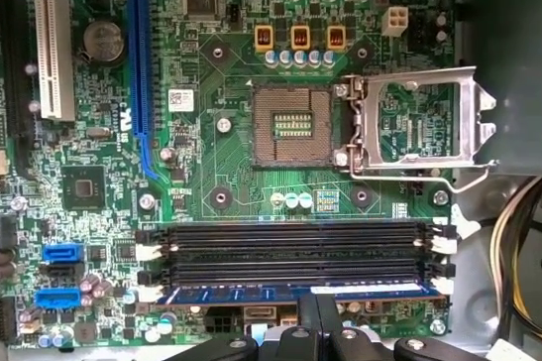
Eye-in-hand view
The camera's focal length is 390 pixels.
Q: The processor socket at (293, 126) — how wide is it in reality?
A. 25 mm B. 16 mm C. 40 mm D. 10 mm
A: C
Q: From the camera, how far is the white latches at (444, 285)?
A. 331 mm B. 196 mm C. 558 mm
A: B
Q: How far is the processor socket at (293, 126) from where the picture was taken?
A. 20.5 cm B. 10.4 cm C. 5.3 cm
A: A
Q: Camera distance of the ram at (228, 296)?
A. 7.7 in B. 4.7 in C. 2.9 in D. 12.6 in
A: A
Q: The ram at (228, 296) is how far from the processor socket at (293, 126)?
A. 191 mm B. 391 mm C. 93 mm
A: C
